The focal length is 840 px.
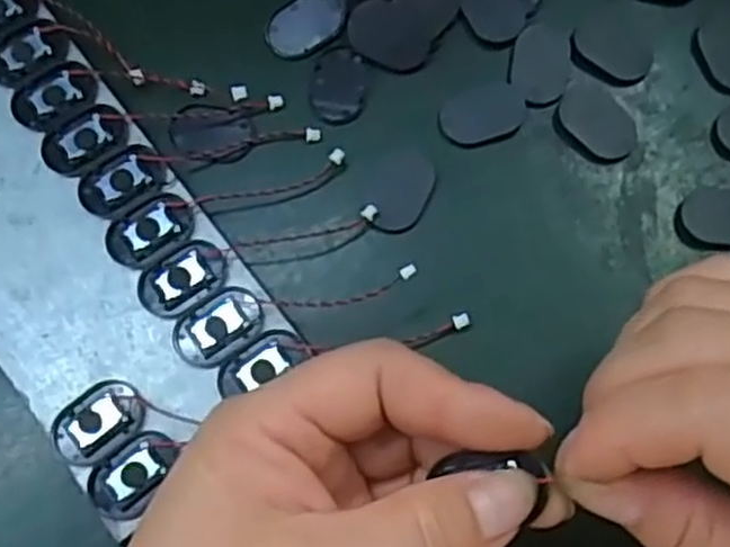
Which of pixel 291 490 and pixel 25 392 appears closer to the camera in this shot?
pixel 291 490

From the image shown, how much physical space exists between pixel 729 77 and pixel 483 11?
88mm

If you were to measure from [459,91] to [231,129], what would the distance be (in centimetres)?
7.9

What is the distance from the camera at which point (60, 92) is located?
0.29m

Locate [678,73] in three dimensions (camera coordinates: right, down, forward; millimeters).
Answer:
(108, -69, 284)

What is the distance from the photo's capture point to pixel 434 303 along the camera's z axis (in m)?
0.27

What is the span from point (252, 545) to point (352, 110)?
0.538ft

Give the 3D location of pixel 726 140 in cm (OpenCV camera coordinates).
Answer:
(12.2, -4.5, 27.8)

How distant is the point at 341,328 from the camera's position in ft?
0.89

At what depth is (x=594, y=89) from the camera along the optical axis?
28.2 centimetres

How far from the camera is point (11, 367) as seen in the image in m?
0.27

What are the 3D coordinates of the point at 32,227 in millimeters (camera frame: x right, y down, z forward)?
(-108, -15, 278)

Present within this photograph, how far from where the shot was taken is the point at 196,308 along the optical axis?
26.7 cm

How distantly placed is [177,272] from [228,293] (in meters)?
0.02

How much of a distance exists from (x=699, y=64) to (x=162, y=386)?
0.686ft

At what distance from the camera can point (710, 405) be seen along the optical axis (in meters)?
0.17

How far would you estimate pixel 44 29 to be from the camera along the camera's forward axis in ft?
0.97

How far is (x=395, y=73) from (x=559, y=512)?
0.529 feet

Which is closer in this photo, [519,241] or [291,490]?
[291,490]

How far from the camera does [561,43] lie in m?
0.29

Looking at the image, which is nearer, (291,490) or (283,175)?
(291,490)
